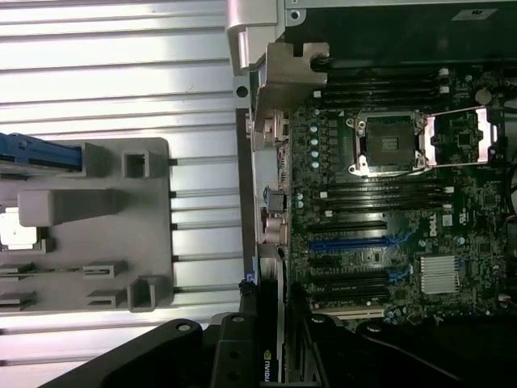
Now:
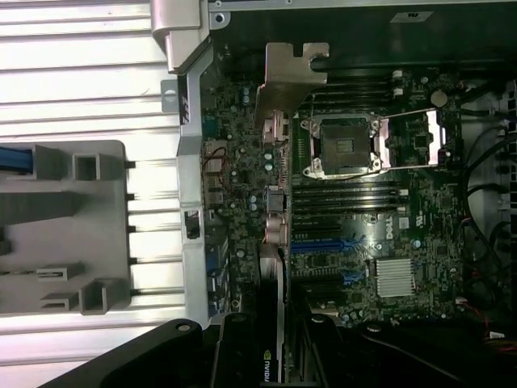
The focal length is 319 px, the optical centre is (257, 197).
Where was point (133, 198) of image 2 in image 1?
[176, 196]
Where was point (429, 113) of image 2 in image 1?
[479, 111]
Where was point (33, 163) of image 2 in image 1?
[82, 160]
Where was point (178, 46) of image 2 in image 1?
[253, 42]
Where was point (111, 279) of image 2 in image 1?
[155, 276]
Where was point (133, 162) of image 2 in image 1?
[176, 160]
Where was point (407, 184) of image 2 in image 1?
[451, 182]
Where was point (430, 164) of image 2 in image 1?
[478, 161]
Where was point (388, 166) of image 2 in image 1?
[433, 164]
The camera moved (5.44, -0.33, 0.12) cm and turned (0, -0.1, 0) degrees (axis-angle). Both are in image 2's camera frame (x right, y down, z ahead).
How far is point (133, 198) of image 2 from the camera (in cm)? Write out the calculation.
In image 1: (176, 196)
Lens distortion: small
With the camera's turn undone = (176, 196) rotated by (0, 0.1, 0) degrees = (177, 196)
Shift in x = 177 - 133 = 44 px
Pixels from centre = 177 - 257 = -80 px
Depth = (focal length * move right - pixels from centre * move ahead) / shift = (319 * 5.44 - (-80) * 0.12) / 44 = (1735.36 - (-9.6)) / 44 = 1744.96 / 44 = 39.7 cm
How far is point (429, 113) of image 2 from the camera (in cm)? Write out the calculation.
In image 1: (479, 111)
Lens distortion: small
With the camera's turn undone = (479, 111) rotated by (0, 0.1, 0) degrees = (480, 111)
Shift in x = 480 - 429 = 51 px
Pixels from centre = 480 - 257 = 223 px
Depth = (focal length * move right - pixels from centre * move ahead) / shift = (319 * 5.44 - 223 * 0.12) / 51 = (1735.36 - 26.76) / 51 = 1708.6 / 51 = 33.5 cm
